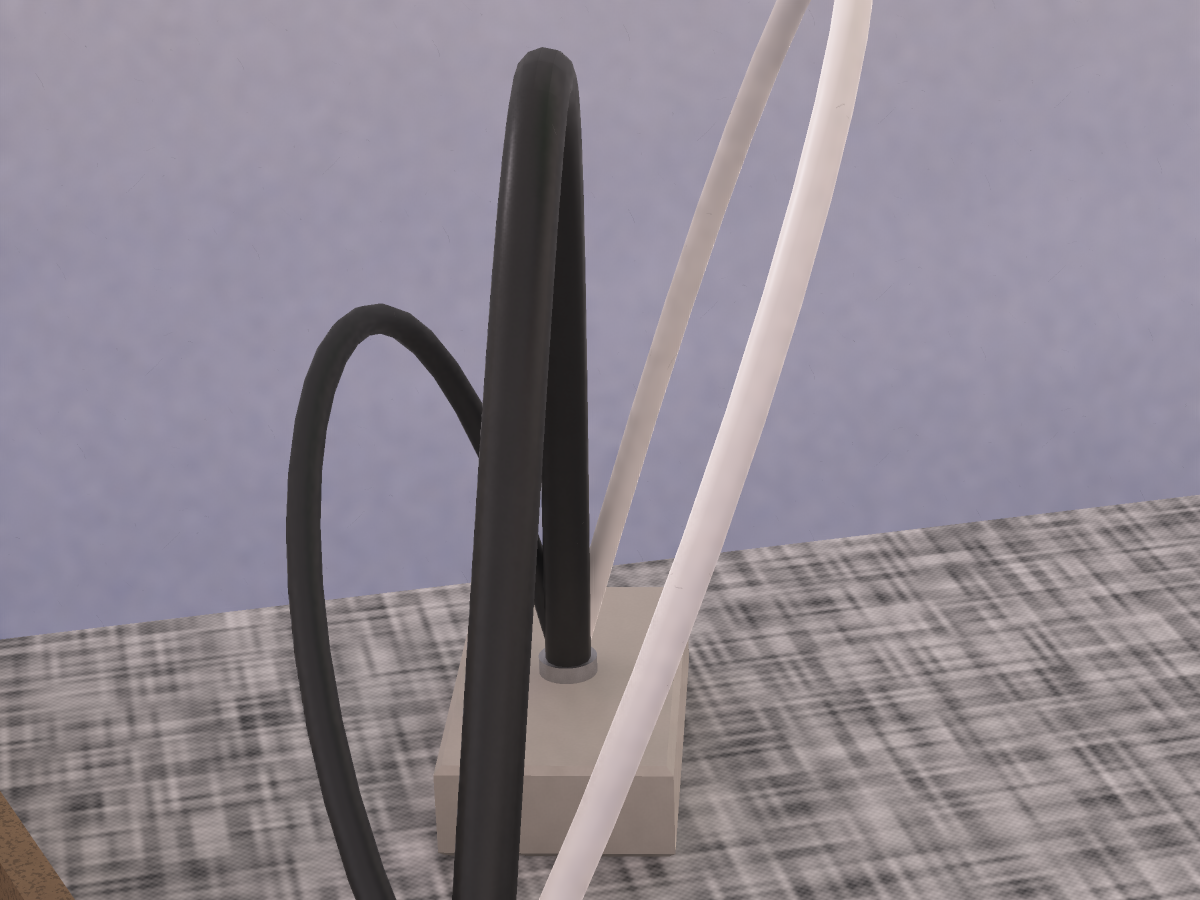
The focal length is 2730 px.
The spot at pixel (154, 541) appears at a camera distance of 118.0 cm.
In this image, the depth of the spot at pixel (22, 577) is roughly 117.3 cm.
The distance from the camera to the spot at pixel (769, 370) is 51.7 cm.
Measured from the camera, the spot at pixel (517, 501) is 54.5 cm away.
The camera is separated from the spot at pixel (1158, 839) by 75.2 cm.
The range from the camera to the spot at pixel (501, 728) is 54.1 cm.
